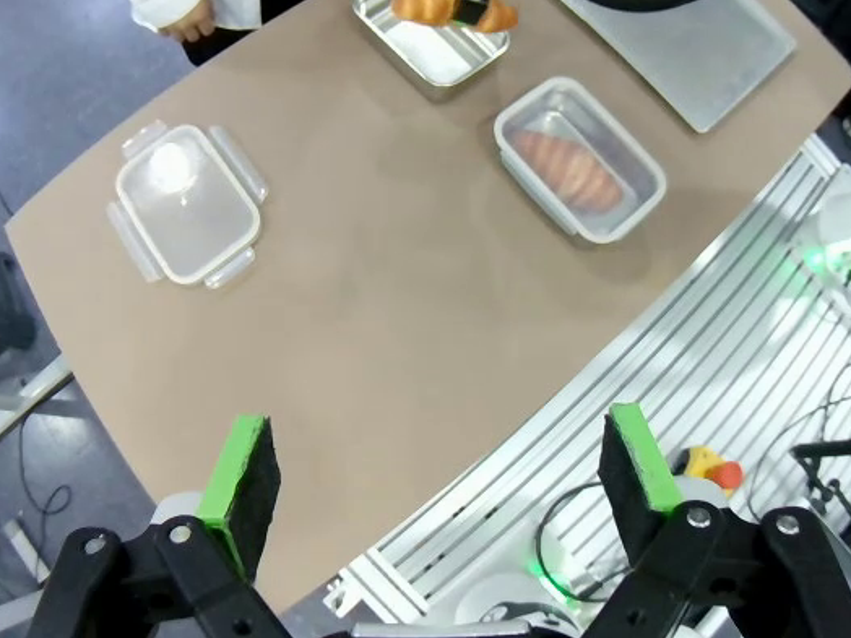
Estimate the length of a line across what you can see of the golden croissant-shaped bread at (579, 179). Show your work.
Physical size ≈ 12.9 cm
Opposite edges: (533, 132), (608, 208)
Size in the image = sqrt((608 - 533)^2 + (208 - 132)^2) = 107 px
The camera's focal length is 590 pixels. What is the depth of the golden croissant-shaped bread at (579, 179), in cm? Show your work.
Distance = focal length * physical size / size in the image = 590 * 12.9 / 107 = 71.1 cm
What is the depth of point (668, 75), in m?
0.75
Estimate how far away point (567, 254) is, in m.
0.67
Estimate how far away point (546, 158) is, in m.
0.69
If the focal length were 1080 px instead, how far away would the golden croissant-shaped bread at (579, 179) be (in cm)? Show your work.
Distance = focal length * physical size / size in the image = 1080 * 12.9 / 107 = 130.2 cm
